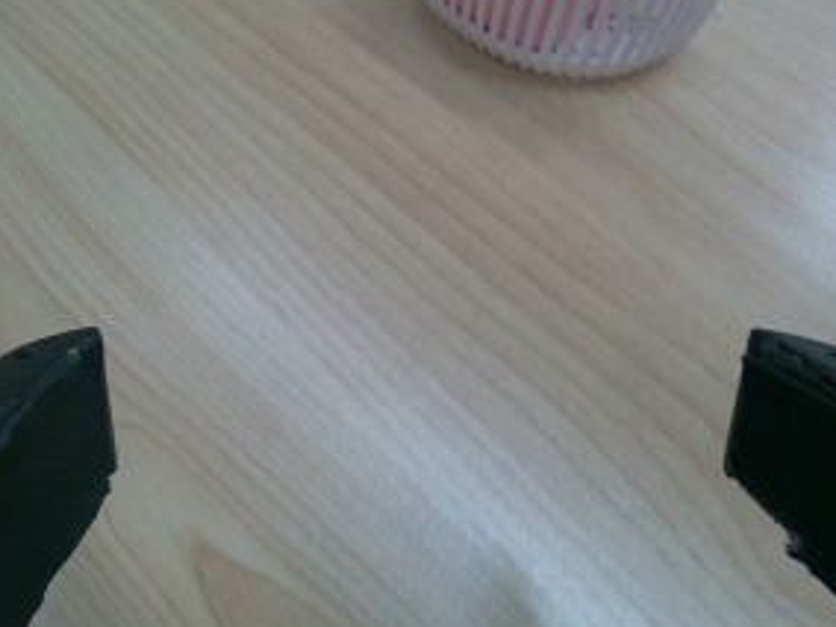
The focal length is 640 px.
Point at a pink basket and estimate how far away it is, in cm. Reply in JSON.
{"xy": [578, 10], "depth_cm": 21.1}
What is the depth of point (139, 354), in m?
0.181
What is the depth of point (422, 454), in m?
0.166
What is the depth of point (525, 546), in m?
0.154
